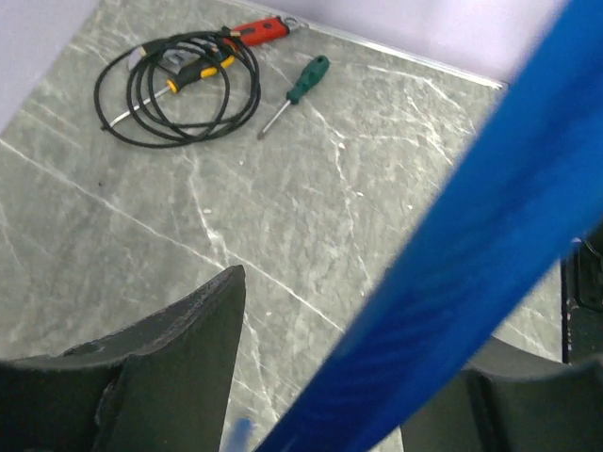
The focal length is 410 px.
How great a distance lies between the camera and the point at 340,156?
53.7cm

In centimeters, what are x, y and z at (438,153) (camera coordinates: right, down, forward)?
(19.3, -10.3, 55.9)

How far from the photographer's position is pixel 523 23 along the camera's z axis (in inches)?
22.64

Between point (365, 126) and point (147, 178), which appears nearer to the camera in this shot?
point (147, 178)

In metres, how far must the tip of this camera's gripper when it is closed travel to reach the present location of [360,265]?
0.335

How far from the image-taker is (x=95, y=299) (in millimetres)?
432

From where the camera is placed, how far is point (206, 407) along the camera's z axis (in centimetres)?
10.4

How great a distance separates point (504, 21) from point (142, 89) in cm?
52.4

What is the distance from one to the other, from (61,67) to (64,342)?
35.3 cm

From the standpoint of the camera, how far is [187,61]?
555mm

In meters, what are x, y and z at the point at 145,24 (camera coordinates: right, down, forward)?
(-0.219, -0.286, 0.591)

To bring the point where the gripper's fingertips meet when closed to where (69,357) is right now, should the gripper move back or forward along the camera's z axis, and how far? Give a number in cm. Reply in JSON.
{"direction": "back", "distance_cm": 7.6}

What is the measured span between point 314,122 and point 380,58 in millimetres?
169

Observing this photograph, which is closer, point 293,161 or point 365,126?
point 293,161

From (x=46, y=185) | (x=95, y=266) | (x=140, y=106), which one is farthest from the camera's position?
(x=140, y=106)

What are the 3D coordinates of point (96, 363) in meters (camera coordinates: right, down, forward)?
(-0.033, 0.022, 0.068)

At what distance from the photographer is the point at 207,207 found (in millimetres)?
487

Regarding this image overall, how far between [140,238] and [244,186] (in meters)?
0.131

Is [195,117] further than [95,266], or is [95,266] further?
[195,117]

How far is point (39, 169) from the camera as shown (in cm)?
48.3

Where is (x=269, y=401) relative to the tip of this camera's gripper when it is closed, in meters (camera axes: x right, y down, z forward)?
(-0.036, 0.157, 0.259)

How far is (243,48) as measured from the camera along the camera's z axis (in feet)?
1.831

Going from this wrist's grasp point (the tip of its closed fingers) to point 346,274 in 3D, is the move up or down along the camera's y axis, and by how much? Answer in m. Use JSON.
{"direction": "down", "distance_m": 0.038}

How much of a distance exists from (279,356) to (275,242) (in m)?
0.128

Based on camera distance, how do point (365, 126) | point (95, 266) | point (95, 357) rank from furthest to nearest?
point (365, 126)
point (95, 266)
point (95, 357)

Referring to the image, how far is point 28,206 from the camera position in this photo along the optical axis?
0.464 meters

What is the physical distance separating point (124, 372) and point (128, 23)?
0.645 metres
